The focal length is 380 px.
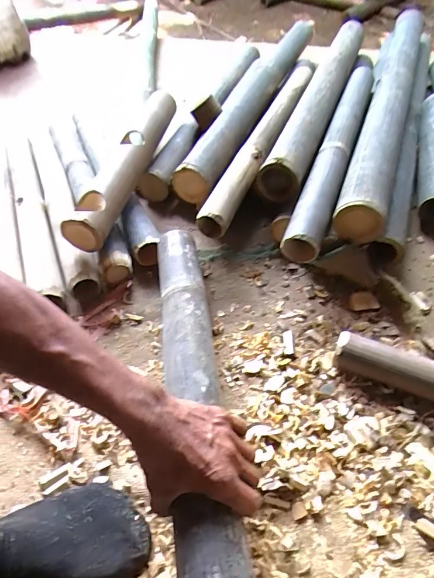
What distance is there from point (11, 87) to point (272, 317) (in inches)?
49.50

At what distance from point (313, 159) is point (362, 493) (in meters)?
0.558

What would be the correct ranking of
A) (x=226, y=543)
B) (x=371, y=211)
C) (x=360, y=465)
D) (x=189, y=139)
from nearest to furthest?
1. (x=226, y=543)
2. (x=360, y=465)
3. (x=371, y=211)
4. (x=189, y=139)

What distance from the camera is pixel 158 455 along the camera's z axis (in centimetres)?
36.0

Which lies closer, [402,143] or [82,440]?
[82,440]

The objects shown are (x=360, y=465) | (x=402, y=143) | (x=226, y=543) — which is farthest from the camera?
(x=402, y=143)

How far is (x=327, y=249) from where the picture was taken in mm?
640

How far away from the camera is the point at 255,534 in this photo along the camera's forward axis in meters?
0.437

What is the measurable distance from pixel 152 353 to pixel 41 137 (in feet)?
2.167

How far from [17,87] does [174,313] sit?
1.169m

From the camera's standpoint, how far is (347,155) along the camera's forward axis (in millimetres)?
706

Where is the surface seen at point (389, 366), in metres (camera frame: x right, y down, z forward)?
(0.235, 0.106, 0.516)

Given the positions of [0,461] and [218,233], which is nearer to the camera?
[0,461]

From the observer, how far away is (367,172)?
2.062 feet

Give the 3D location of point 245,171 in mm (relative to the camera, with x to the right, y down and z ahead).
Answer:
(52, -215, 692)

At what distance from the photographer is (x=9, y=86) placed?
1299 millimetres

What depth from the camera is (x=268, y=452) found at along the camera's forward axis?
49.2 centimetres

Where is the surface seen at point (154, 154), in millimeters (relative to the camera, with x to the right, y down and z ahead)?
(-143, -307, 861)

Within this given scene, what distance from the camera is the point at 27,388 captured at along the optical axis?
1.883 feet

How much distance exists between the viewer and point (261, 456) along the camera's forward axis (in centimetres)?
48.5

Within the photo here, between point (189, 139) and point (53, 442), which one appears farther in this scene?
point (189, 139)

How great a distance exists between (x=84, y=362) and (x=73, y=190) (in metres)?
0.579

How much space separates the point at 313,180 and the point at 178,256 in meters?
0.273
